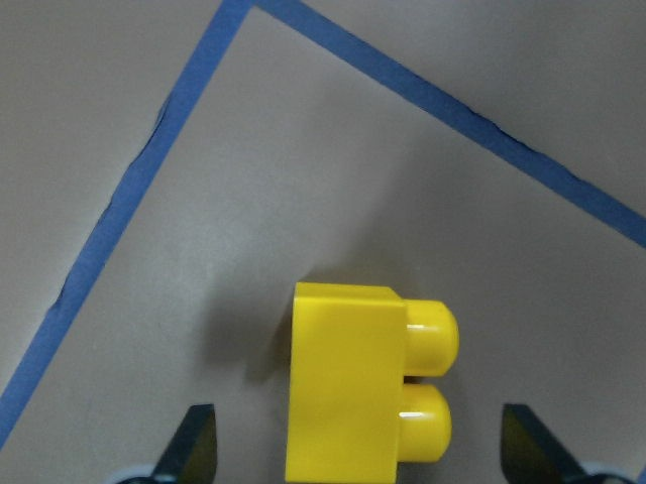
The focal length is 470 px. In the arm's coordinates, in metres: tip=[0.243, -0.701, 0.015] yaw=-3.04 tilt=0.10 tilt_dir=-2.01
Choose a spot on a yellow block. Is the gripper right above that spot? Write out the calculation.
Yellow block: pixel (361, 338)
Spot straight below the gripper: (361, 411)
Offset right in the image: about 0.000 m
Offset up in the image: about 0.027 m
Image right, in the arm's axes = (cos(yaw), sin(yaw)) = (cos(-3.04), sin(-3.04)) = (-0.995, -0.101)
Image up, in the arm's axes = (-sin(yaw), cos(yaw)) = (0.101, -0.995)
Move = offset right * image right + offset up * image up = 0.000 * (-0.995, -0.101) + 0.027 * (0.101, -0.995) = (0.003, -0.027) m
Target = tip + move = (0.243, -0.701) + (0.003, -0.027) = (0.246, -0.728) m
Length of the move = sqrt(0.003^2 + (-0.027)^2) = 0.027 m
Lined up (within 0.02 m)? 0.027 >= 0.02, so no
